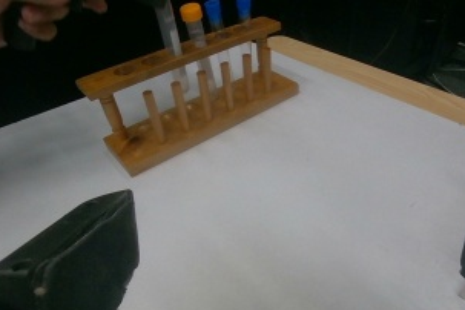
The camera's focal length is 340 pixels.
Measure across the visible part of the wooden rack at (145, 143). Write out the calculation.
Real size ≈ 19.8 cm
Edge pixels: (111, 125), (270, 67)
Size in pixels = √((270 − 111)² + (125 − 67)²) = 169 px
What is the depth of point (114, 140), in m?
0.363
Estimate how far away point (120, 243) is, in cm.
7.8
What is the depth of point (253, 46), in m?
0.571
